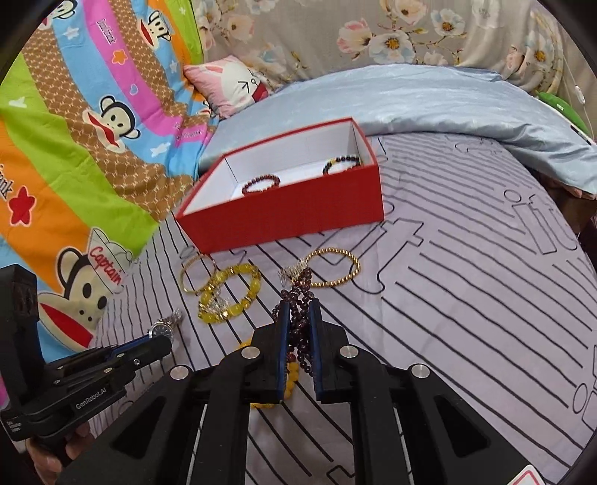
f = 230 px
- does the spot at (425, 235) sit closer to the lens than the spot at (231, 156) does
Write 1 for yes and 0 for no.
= 1
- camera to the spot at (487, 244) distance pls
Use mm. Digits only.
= 165
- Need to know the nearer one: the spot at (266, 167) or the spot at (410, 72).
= spot at (266, 167)
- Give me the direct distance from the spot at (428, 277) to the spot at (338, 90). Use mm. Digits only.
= 750
